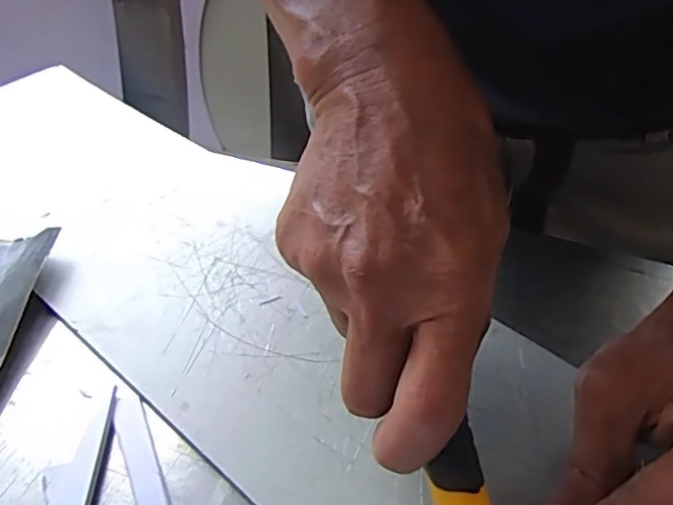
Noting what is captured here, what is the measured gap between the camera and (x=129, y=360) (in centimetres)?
27.8

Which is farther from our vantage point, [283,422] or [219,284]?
[219,284]

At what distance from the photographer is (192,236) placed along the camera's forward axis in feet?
1.11

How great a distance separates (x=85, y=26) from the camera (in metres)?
1.15

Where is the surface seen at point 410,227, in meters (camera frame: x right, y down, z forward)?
(0.024, -0.008, 0.193)

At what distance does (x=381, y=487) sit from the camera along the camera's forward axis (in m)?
0.23

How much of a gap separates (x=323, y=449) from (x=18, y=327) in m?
0.15

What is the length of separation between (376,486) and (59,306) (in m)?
0.18

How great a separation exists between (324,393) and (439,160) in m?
0.12

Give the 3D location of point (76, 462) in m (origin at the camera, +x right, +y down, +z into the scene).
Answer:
(-0.102, 0.083, 0.241)

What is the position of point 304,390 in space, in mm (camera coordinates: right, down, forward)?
(-14, 61, 266)

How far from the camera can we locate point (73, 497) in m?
0.23

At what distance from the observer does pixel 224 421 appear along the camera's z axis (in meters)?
0.26

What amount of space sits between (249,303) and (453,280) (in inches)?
5.54

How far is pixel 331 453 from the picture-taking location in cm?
24.4

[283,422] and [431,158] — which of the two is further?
[283,422]

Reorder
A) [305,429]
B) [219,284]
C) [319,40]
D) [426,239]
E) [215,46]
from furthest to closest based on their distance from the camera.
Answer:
1. [215,46]
2. [219,284]
3. [305,429]
4. [319,40]
5. [426,239]

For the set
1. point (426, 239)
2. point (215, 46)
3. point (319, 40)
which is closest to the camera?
point (426, 239)

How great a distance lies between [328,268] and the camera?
0.20m

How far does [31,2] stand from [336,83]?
48.65 inches

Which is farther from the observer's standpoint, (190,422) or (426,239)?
(190,422)

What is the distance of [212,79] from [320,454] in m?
0.92

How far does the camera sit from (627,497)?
0.630 ft
